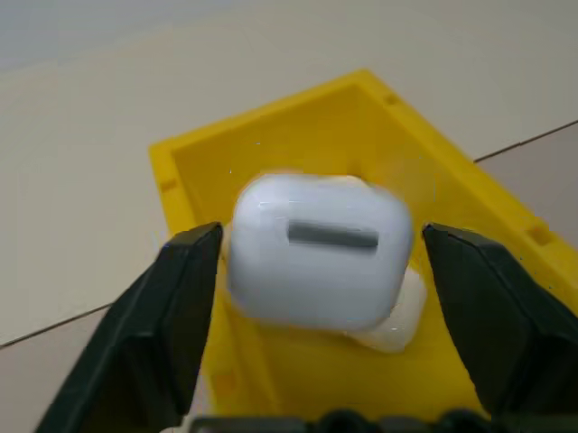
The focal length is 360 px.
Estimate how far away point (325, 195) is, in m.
0.092
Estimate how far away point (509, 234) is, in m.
0.117
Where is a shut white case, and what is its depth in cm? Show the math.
Position in the image: (316, 258)
Opposite edges: (230, 244), (408, 259)
Size in the image = sqrt((408 - 230)**2 + (259 - 244)**2) = 179 px
Actual size ~ 4.6 cm
Distance = focal length * actual size / size in the image = 360 * 4.6 / 179 = 9.3 cm
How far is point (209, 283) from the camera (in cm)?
9.0
